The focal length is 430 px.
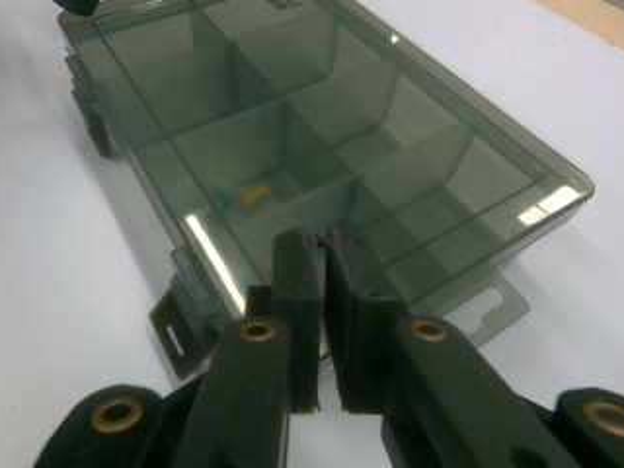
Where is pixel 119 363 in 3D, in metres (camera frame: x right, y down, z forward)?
(-0.069, 0.047, 0.148)

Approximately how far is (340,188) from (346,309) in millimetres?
73

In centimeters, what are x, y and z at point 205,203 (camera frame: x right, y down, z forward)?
(-3.3, -0.9, 13.1)

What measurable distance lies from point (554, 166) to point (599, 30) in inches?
10.31

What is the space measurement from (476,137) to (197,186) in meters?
0.116

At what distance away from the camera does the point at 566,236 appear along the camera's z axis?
201 mm

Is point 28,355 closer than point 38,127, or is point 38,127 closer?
point 28,355

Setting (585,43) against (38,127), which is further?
(585,43)

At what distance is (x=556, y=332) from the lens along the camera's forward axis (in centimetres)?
17.3

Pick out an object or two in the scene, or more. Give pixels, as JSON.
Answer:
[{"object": "lid", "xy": [324, 242]}]

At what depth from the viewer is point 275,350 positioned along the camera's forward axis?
6.2cm

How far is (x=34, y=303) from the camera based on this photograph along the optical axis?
157 millimetres

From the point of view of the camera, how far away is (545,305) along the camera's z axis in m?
0.179

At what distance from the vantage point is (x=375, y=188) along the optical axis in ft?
0.550

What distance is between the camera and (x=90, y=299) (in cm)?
16.0

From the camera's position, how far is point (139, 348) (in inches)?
5.97

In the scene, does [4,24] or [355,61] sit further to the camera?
[4,24]

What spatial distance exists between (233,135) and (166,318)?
0.076m
